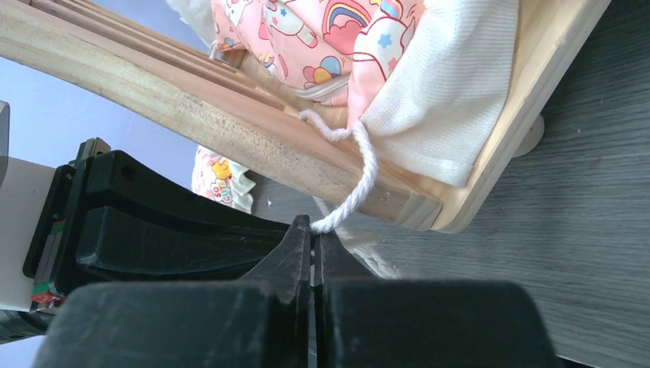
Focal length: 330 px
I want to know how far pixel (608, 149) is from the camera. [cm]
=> 18.7 cm
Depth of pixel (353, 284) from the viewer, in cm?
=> 3.5 cm
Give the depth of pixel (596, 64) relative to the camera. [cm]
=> 20.0 cm
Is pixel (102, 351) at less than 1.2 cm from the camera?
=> no
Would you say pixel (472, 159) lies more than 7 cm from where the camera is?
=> yes
